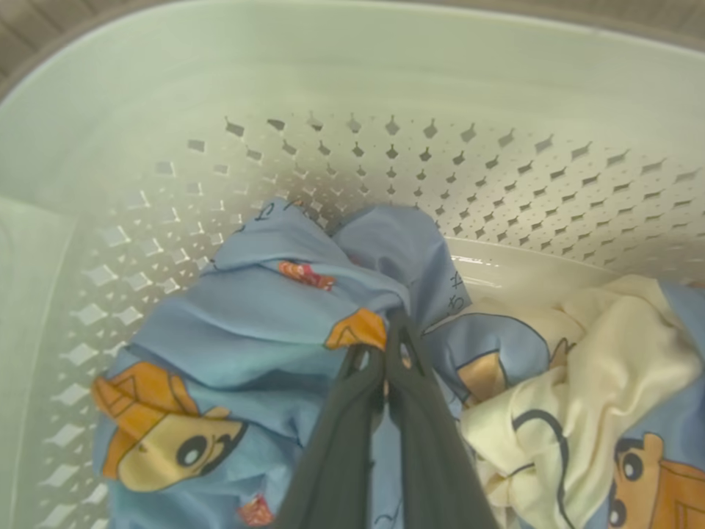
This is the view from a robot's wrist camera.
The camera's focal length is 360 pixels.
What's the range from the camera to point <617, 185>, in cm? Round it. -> About 10 centimeters
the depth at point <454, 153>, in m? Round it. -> About 0.11 meters
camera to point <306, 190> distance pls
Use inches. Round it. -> About 5 inches
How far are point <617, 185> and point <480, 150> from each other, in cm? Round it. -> About 5 centimeters
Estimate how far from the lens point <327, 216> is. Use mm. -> About 154 millimeters
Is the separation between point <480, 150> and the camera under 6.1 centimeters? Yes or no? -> No
